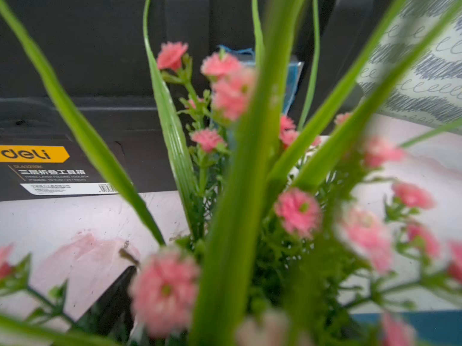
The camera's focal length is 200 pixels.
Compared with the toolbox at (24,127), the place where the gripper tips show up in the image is lower.
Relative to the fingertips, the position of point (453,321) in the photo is lower.
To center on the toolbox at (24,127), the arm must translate left.
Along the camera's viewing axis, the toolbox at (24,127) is 106 mm out.
